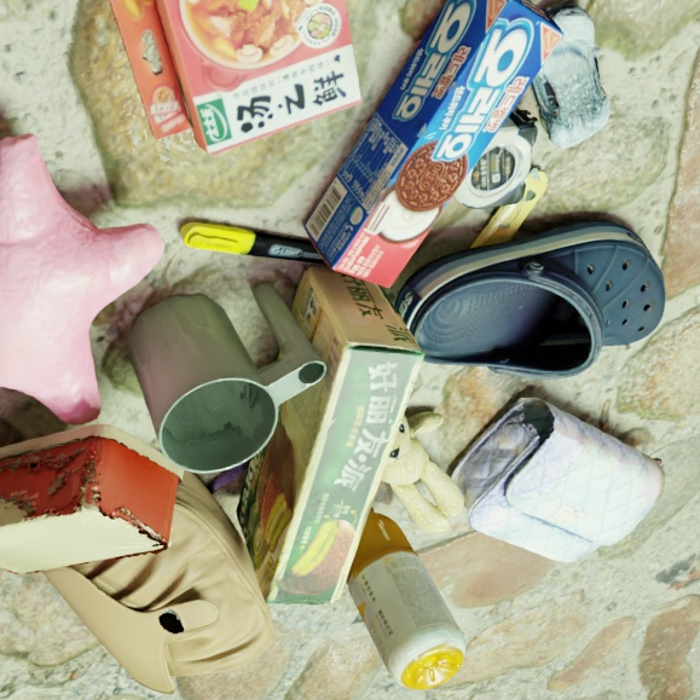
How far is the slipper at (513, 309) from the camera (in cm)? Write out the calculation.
Opposite edges: (410, 332), (661, 269)
True size parallel to the image plane ≈ 19.8 cm
Size in the image = √((661 − 410)² + (332 − 269)²) = 259 px
Focal length ≈ 1110 px
Distance from the camera = focal length × true size ÷ size in the image = 1110 × 19.8 ÷ 259 = 84.9 cm
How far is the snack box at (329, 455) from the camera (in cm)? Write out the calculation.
Opposite edges: (370, 284), (282, 603)
True size parallel to the image plane ≈ 24.9 cm
Size in the image = √((370 − 282)² + (603 − 284)²) = 331 px
Distance from the camera = focal length × true size ÷ size in the image = 1110 × 24.9 ÷ 331 = 83.5 cm
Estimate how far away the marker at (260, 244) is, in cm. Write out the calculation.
Opposite edges: (180, 232), (318, 251)
True size parallel to the image plane ≈ 9.7 cm
Size in the image = √((318 − 180)² + (251 − 232)²) = 139 px
Distance from the camera = focal length × true size ÷ size in the image = 1110 × 9.7 ÷ 139 = 77.5 cm
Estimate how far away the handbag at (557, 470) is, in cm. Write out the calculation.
Opposite edges: (473, 439), (637, 526)
True size parallel to the image plane ≈ 17.3 cm
Size in the image = √((637 − 473)² + (526 − 439)²) = 186 px
Distance from the camera = focal length × true size ÷ size in the image = 1110 × 17.3 ÷ 186 = 103.2 cm
